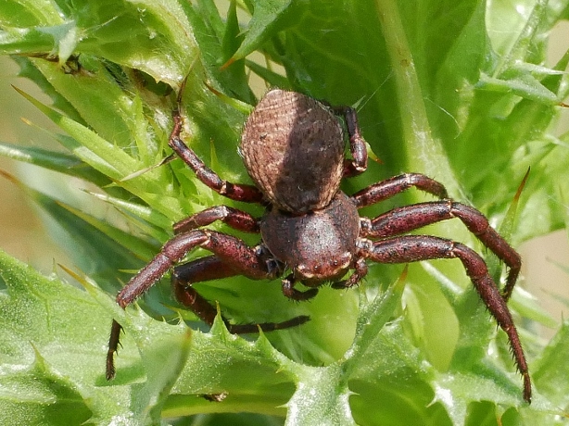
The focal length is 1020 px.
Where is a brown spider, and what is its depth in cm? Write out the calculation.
Pixel: (314, 219)
Edge pixels: (177, 223), (518, 256)
Size in pixels = √((518 - 177)² + (256 - 223)²) = 343 px
Physical size ≈ 1.3 cm
Depth = focal length × physical size / size in pixels = 1020 × 1.3 / 343 = 3.9 cm
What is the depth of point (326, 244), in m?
0.04
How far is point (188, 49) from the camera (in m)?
0.03
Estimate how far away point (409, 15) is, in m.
0.03
